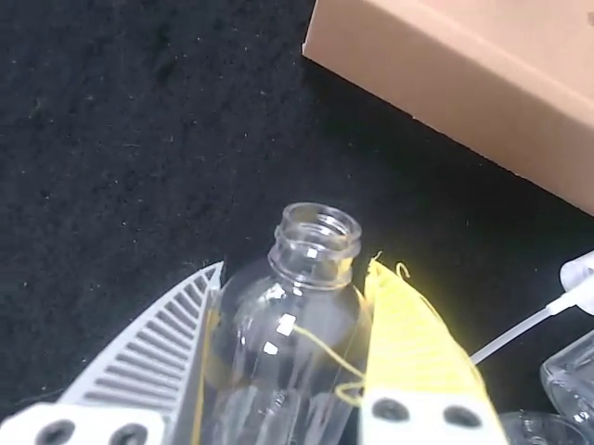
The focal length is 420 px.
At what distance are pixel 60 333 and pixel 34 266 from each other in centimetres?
2.6

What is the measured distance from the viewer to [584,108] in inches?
4.61

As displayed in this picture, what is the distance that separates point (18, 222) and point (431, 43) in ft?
0.506

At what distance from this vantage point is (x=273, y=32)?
6.63 inches

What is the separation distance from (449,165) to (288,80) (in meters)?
0.073

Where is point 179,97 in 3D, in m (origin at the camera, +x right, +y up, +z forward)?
(-0.041, 0.046, 0.164)

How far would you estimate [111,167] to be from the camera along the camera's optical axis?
6.33 inches

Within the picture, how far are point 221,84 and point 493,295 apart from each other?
0.136 meters

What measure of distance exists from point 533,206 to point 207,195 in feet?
0.428

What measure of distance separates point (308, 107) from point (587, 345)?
0.139 m

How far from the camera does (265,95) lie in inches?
6.56

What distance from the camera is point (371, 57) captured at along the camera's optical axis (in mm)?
142

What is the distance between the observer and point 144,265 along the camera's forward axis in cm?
15.9

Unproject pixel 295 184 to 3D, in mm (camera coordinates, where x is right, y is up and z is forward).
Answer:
(4, 12, 165)

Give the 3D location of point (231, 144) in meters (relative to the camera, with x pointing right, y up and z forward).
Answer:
(-0.021, 0.028, 0.165)

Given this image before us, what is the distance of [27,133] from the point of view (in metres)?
0.160

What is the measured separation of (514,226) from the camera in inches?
6.69

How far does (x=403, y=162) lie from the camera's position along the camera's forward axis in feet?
0.553
